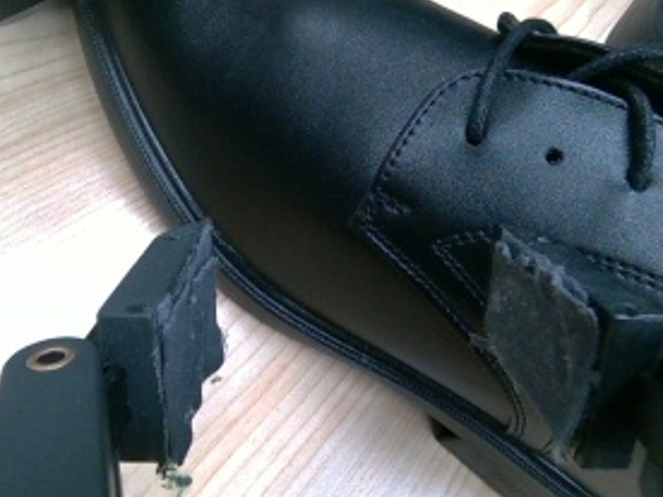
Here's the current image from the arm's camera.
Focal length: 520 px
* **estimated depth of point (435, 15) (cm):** 11.6
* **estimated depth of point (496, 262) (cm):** 9.8
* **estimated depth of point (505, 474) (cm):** 16.1
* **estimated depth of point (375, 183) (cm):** 11.8
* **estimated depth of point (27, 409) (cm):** 5.8
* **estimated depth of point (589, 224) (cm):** 9.4
